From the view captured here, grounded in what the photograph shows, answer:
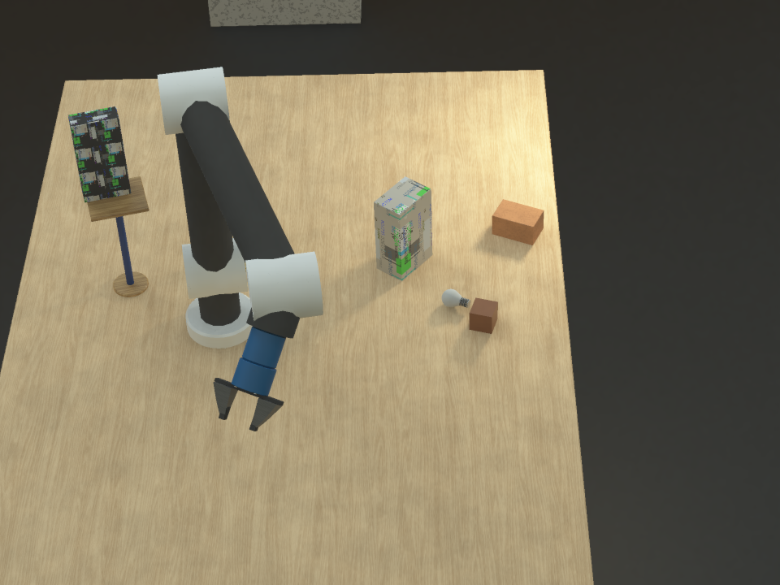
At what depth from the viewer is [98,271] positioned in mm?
3585

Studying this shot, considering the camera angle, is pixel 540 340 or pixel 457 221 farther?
pixel 457 221

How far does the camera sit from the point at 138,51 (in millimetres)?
5271

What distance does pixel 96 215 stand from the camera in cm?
336.5

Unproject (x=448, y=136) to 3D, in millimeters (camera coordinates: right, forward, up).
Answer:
(121, 3863, 326)

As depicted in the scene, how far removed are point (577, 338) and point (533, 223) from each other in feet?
2.744

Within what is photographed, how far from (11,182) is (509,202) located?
5.702 feet

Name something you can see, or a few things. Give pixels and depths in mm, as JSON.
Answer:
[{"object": "bulb", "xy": [454, 299], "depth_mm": 3458}]

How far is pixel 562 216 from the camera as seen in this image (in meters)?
4.687

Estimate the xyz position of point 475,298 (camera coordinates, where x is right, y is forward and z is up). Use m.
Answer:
(0.159, 3.434, -0.011)

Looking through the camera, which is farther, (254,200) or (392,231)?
(392,231)

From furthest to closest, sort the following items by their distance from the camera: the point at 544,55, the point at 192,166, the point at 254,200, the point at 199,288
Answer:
the point at 544,55 > the point at 199,288 > the point at 192,166 > the point at 254,200

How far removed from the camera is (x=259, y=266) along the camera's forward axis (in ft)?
9.299

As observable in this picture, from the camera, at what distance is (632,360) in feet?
14.117

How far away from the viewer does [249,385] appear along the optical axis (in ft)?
9.328

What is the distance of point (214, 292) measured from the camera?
334.2cm

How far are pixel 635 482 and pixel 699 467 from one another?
14.7cm

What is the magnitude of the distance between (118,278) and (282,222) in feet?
1.145
